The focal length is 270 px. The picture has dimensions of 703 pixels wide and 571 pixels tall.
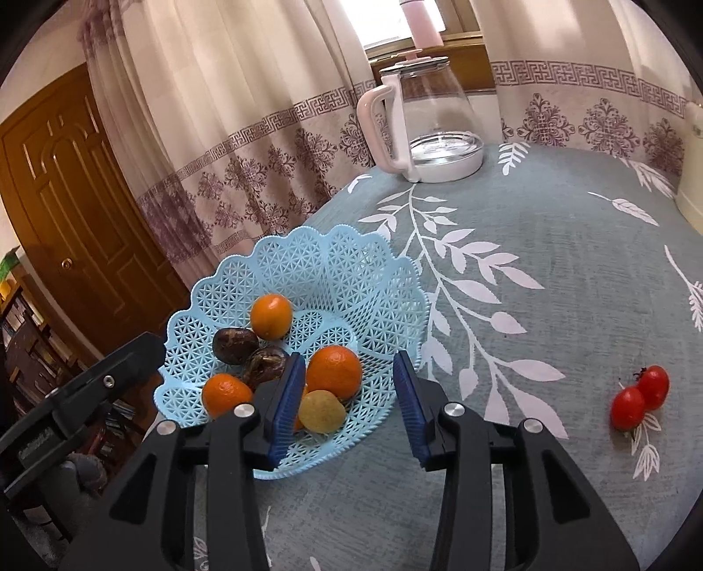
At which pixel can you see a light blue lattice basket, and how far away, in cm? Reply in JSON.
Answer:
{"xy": [307, 272], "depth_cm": 26.1}

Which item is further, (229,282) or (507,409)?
(229,282)

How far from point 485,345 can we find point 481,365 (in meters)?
0.016

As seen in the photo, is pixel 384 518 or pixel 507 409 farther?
pixel 507 409

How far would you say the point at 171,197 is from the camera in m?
1.095

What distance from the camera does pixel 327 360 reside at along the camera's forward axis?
16.6 centimetres

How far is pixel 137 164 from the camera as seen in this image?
0.931 m

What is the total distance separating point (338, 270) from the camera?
0.811ft

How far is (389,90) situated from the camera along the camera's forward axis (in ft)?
0.947

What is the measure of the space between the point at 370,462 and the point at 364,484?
0.048 ft

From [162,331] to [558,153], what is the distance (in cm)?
205.1

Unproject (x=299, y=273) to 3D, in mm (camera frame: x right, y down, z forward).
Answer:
(-49, -16, 263)

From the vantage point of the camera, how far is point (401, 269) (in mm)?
192

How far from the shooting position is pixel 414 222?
30.3 centimetres

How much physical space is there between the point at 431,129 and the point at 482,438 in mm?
408

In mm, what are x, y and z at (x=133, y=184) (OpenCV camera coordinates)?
(-1132, -552, 1001)

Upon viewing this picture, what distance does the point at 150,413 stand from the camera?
119.9cm

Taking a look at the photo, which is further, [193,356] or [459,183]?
[459,183]

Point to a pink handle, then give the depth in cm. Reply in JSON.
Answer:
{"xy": [368, 123], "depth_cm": 30.8}
